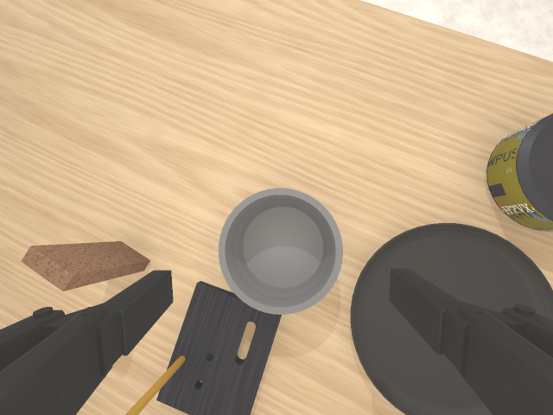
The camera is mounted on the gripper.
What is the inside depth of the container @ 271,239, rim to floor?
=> 0.037 meters
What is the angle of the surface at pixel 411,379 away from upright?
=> 90°
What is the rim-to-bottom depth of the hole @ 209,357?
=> 0.004 meters
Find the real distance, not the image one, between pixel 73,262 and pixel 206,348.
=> 0.114 meters
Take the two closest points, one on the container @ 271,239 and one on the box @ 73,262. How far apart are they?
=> 0.075 meters
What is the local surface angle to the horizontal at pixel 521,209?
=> 90°
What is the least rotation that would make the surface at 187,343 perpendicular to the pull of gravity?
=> 0°
